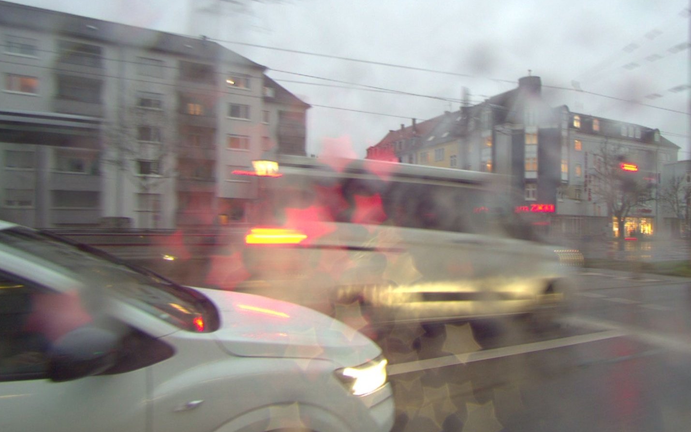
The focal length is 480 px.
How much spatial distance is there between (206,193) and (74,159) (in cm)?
1130

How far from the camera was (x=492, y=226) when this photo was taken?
5.79 metres

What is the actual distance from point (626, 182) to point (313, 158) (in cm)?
1107

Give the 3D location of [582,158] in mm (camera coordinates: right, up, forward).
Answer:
(32247, 7536, 61798)

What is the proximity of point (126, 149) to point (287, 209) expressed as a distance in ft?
128

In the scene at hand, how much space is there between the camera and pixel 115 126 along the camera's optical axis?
39432mm

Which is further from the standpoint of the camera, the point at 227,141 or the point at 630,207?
the point at 227,141

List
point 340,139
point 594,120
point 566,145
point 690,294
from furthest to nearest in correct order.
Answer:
point 594,120
point 566,145
point 690,294
point 340,139

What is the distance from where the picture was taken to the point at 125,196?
3966cm

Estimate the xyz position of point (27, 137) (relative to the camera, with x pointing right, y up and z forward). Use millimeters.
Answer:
(-4200, 1009, 6822)

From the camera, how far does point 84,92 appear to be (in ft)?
130

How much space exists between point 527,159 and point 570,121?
28.7 feet

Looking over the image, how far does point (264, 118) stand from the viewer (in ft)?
169

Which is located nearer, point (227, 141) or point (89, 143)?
point (89, 143)

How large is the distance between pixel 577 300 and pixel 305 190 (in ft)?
13.4

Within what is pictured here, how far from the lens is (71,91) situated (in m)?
39.4

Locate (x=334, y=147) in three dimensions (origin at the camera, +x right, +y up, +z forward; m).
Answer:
(-0.11, 0.70, 5.11)

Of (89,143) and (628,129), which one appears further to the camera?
(628,129)

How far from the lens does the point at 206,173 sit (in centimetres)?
4335

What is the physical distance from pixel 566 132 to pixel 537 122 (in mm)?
5305

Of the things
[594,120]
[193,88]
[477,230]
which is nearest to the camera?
[477,230]

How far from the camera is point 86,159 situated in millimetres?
39735

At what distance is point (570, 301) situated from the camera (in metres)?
6.29
